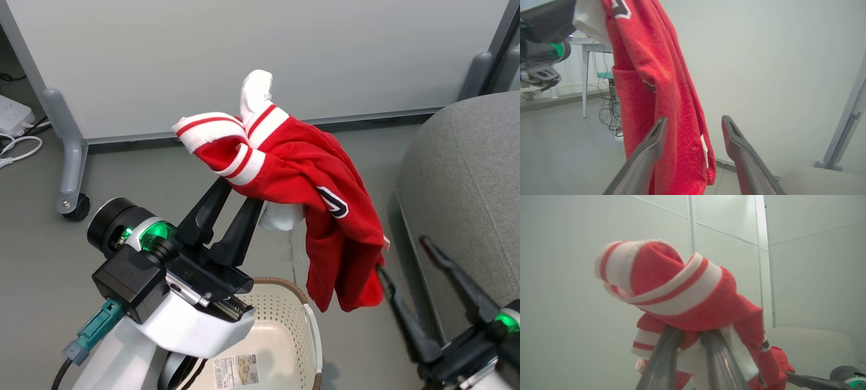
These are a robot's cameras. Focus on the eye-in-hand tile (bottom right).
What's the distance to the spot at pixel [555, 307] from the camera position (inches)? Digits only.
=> 16.7
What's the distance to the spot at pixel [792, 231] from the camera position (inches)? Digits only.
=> 43.0
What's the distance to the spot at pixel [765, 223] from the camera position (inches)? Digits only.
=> 49.4
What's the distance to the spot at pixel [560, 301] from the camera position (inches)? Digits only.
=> 17.1
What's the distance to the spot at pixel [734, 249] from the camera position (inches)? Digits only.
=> 43.1
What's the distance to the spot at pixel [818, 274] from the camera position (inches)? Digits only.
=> 39.5
